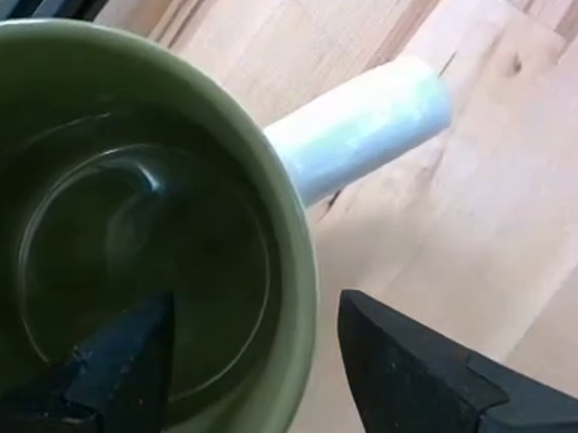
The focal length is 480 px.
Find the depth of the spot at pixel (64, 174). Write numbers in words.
fourteen centimetres
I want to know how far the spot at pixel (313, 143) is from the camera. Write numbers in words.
eleven centimetres
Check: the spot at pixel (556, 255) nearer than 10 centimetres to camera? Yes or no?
no
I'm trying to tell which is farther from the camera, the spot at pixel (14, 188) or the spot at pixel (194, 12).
the spot at pixel (194, 12)
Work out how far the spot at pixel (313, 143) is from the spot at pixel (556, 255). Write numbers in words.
eleven centimetres
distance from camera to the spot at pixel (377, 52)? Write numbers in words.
seventeen centimetres
